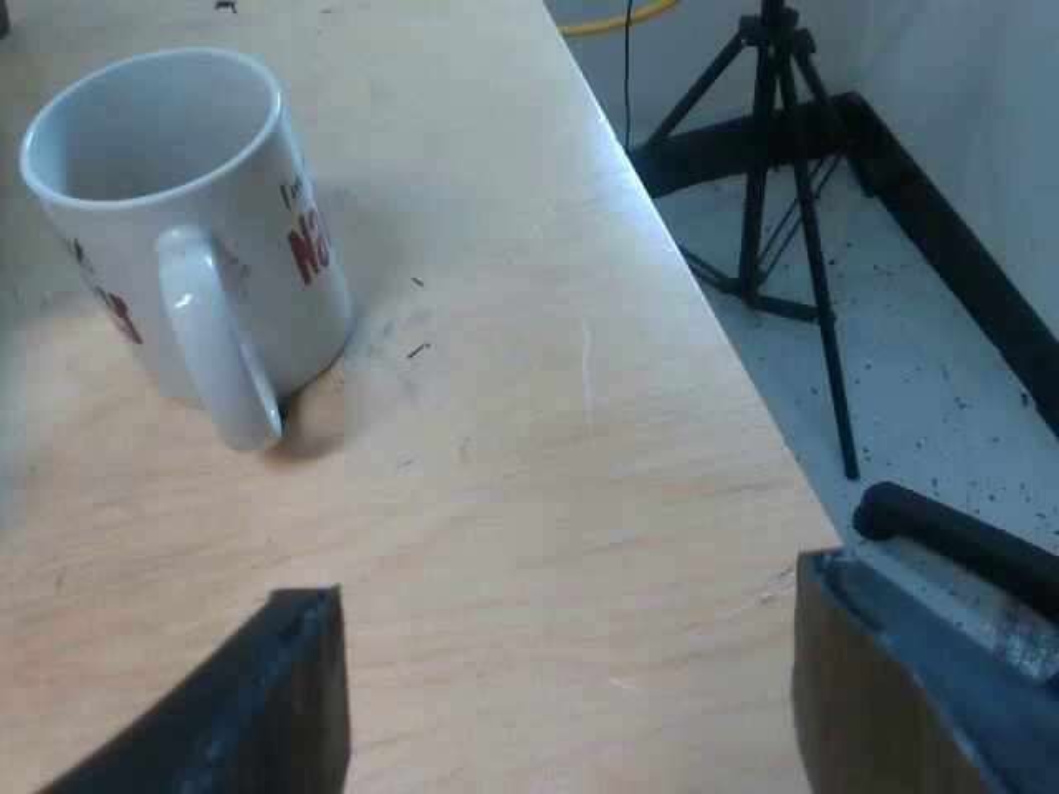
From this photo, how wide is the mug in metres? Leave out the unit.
0.077
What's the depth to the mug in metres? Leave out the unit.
0.344
